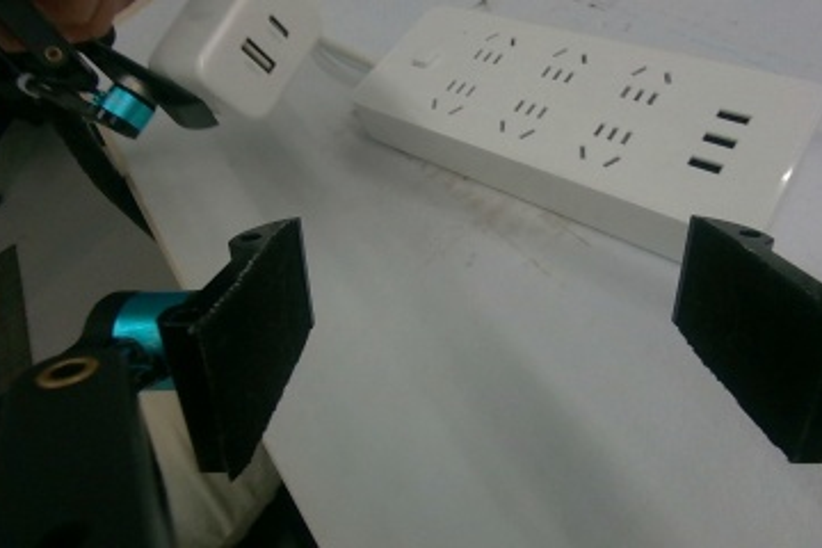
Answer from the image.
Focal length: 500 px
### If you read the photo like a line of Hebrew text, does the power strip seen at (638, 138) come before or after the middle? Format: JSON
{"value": "before"}

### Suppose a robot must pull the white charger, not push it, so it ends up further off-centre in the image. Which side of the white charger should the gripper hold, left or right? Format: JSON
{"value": "left"}

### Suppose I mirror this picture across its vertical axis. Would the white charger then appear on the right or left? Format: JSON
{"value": "right"}

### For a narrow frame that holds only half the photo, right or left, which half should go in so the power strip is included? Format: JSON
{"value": "right"}

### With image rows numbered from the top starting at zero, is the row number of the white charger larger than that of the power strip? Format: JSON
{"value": "no"}

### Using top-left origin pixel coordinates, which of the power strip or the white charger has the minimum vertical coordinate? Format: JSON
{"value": "the white charger"}

